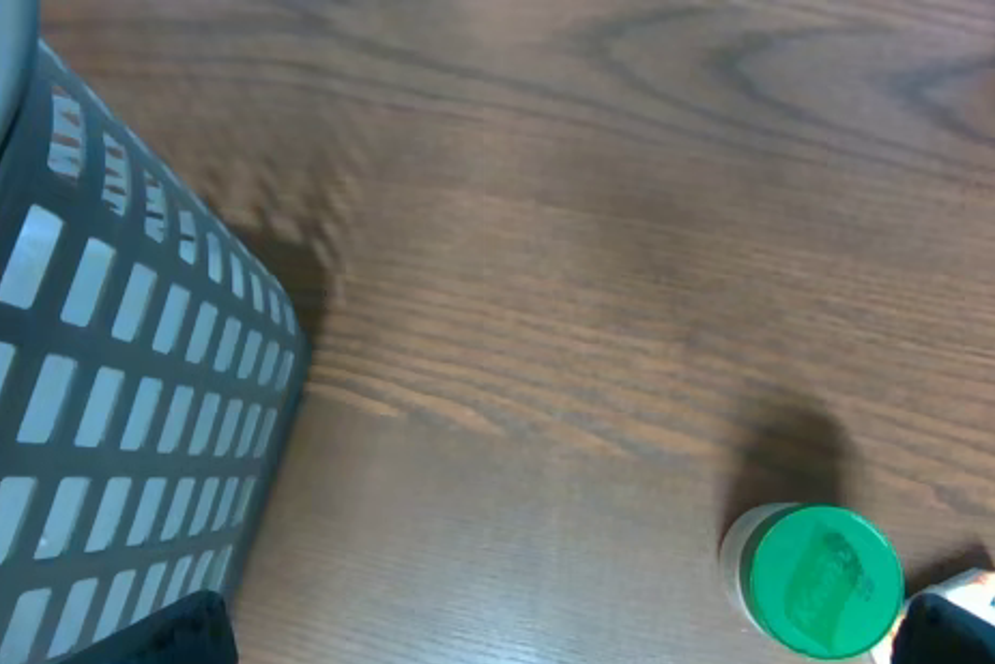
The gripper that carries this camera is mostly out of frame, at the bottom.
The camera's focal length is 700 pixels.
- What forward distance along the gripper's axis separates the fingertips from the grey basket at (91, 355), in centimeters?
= 12.2
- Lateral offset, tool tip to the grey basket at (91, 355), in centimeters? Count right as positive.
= -14.1
